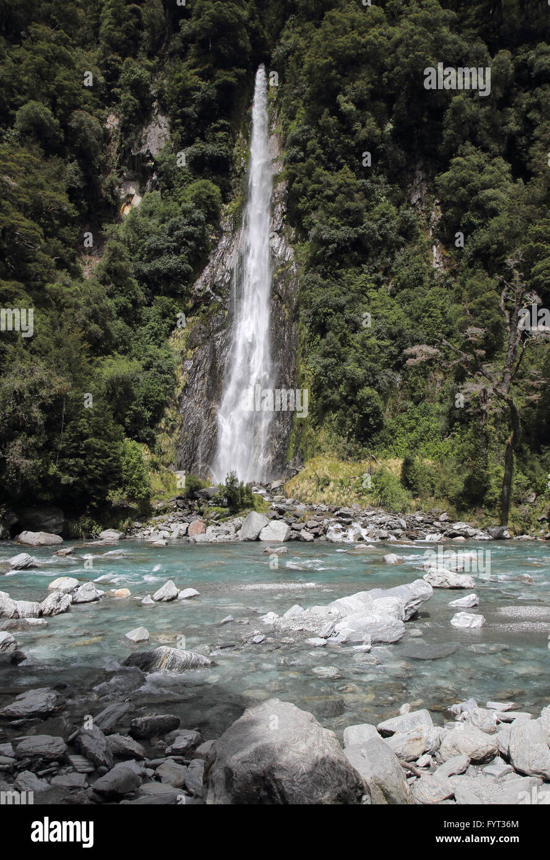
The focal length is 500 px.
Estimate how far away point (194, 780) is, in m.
3.684
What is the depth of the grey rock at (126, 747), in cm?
416.8
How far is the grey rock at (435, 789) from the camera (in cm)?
356.4
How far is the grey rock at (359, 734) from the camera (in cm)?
416.8
